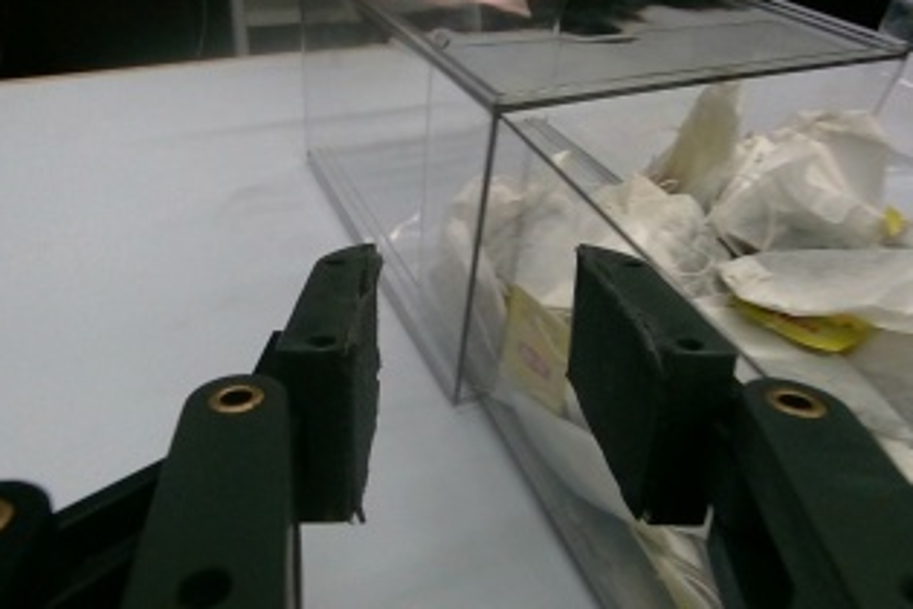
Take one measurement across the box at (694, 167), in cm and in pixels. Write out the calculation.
True size ≈ 19.0 cm
Edge pixels: (410, 331), (903, 48)
Size in the image = √((903 - 410)² + (331 - 48)²) = 568 px
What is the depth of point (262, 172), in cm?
33.7
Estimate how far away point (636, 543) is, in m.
0.16
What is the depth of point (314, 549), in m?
0.18
